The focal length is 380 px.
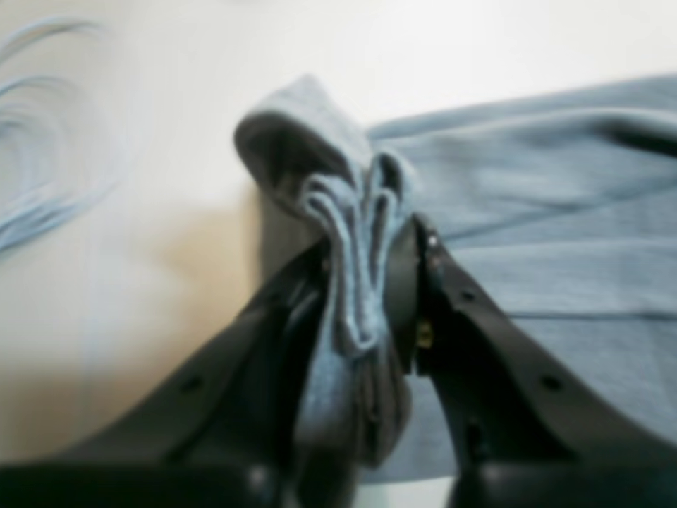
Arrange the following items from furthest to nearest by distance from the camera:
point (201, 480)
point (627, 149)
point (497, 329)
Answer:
point (627, 149) > point (497, 329) > point (201, 480)

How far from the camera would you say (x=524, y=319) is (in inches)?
6.89

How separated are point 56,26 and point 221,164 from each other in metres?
0.154

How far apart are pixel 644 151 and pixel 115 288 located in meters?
0.306

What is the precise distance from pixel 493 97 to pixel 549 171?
0.059 metres

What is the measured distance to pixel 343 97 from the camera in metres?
0.237

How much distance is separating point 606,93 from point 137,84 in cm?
28.6

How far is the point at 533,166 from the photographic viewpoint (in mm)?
207

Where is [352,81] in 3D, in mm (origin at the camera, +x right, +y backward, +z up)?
(9, -238, 107)

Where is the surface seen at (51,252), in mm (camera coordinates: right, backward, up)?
(-164, -236, 1)

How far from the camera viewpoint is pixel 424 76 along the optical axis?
0.234 m

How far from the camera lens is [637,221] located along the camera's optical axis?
0.633 ft

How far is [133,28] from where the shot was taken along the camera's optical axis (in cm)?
26.2

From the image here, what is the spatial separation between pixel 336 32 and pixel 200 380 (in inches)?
9.59

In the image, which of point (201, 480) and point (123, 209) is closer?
point (201, 480)

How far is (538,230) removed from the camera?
0.655ft

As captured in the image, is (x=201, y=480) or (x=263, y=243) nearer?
(x=201, y=480)

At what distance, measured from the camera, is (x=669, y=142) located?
0.636ft

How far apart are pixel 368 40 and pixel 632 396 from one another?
0.809ft

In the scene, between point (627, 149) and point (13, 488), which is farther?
point (627, 149)

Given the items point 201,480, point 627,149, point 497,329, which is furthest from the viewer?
point 627,149

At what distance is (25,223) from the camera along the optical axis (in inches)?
9.43

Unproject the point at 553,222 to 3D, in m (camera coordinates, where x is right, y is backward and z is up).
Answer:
(0.118, -0.199, 0.017)
